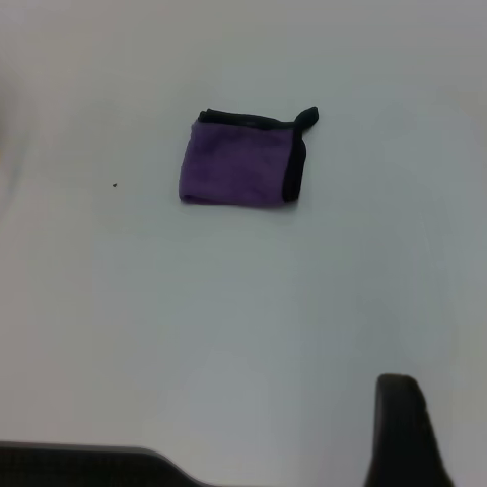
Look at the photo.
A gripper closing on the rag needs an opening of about 4.5 in.
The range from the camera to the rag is 22.6 in.
